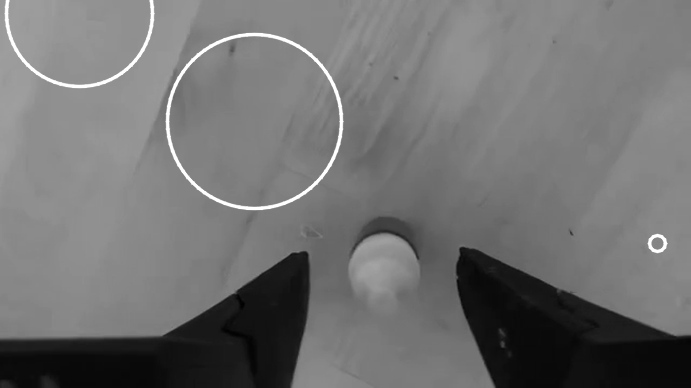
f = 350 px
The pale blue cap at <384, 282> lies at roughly nine centimetres from the camera.
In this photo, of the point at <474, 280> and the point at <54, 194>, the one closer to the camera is the point at <474, 280>.
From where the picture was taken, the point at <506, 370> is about eight centimetres away.
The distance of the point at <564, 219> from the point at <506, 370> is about six centimetres.
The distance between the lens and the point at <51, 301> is fourteen centimetres.
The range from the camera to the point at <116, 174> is thirteen centimetres.
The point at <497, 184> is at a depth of eleven centimetres.
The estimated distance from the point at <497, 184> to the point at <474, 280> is four centimetres.
